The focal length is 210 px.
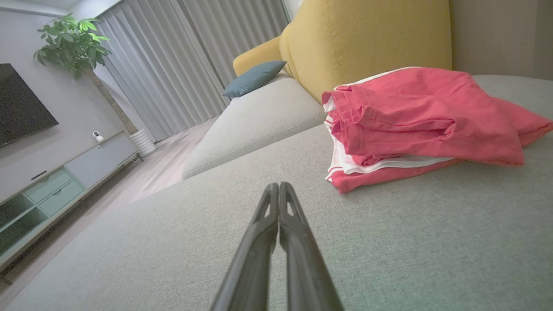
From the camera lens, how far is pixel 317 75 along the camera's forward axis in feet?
2.356

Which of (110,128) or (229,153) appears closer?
(229,153)

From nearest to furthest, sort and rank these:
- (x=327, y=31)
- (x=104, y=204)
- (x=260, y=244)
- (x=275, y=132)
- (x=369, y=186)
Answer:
(x=260, y=244) → (x=369, y=186) → (x=327, y=31) → (x=275, y=132) → (x=104, y=204)

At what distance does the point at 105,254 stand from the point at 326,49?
0.642 m

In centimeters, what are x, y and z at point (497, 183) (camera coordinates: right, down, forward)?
(19.7, 1.0, 18.2)

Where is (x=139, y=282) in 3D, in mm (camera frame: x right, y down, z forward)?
(-173, 138, 262)

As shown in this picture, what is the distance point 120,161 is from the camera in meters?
2.633

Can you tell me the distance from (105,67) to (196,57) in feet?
4.792

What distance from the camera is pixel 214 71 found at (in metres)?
3.486

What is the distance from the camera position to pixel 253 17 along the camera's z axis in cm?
315.0

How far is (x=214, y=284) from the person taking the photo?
21.6 cm

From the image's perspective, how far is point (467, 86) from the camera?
0.724 feet

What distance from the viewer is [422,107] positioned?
210 millimetres

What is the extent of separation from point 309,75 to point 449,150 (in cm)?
82.2

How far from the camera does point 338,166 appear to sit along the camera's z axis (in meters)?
0.261

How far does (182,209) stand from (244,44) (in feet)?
11.901

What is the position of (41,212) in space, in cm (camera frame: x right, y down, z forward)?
(-198.3, 33.3, 169.1)

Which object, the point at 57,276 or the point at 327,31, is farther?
the point at 327,31

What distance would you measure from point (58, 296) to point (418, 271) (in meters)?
0.496

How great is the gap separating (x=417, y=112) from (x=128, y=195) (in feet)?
7.689

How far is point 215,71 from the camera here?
3.490 meters

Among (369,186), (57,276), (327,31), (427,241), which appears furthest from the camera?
(327,31)

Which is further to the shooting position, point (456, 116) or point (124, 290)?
point (124, 290)
